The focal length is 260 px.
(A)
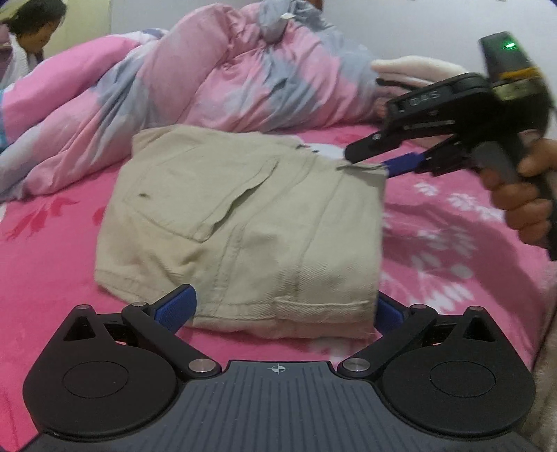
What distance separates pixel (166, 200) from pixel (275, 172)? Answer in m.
Estimated: 0.091 metres.
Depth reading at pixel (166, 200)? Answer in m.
Depth: 0.194 metres.
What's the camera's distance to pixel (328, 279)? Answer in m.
Pixel (328, 279) sits about 0.122 metres away.
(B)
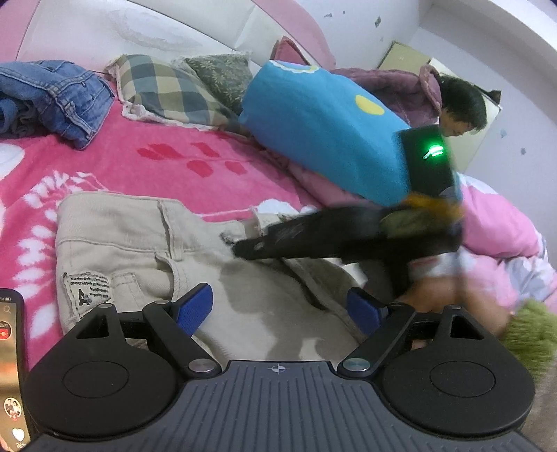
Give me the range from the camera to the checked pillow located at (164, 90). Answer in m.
0.425 metres from the camera.
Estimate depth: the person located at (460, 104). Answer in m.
That's 0.667 metres.
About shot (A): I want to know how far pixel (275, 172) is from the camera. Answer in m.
Estimated at 0.211 metres.
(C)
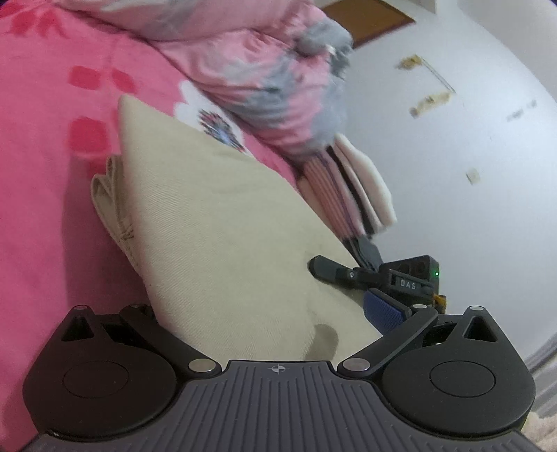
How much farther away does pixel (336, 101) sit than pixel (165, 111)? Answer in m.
by 0.488 metres
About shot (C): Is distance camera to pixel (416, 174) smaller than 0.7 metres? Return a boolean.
false
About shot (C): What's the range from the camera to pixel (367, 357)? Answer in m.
I'd say 0.065 metres.
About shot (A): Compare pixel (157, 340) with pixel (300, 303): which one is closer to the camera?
Pixel (157, 340), I think.
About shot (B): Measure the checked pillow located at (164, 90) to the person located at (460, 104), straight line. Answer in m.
Just about 0.897 metres.
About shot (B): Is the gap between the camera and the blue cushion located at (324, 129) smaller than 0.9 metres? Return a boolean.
true
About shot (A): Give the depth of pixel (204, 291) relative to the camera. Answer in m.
Pixel (204, 291) sits about 0.138 metres away.
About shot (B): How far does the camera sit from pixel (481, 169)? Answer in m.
I'd say 1.738 metres.
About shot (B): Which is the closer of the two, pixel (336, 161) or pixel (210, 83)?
It's pixel (336, 161).
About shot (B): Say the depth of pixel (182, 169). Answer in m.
It's 0.321 metres away.
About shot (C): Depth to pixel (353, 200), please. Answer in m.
I'd say 0.683 metres.
